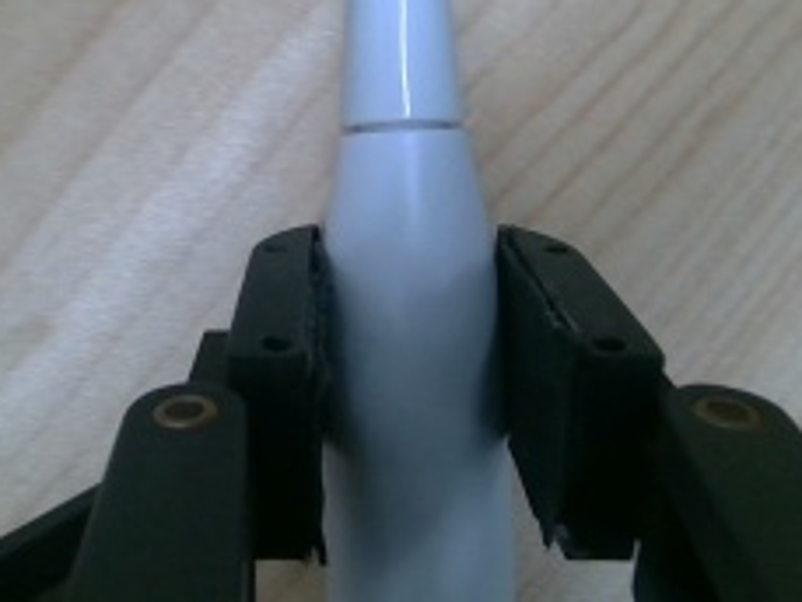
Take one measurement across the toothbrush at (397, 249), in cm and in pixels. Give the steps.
Real span ~ 1.8 cm
Endpoints: (330, 252), (491, 245)
Apparent span = sqrt((491 - 330)**2 + (252 - 245)**2) = 161 px
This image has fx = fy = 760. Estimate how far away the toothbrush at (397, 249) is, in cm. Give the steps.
Depth = focal length * real span / apparent span = 760 * 1.8 / 161 = 8.5 cm
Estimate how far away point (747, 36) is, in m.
0.109
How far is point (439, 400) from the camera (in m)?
0.081
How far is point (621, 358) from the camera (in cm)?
6.9
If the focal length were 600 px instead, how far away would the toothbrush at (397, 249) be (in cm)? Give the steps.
Depth = focal length * real span / apparent span = 600 * 1.8 / 161 = 6.7 cm
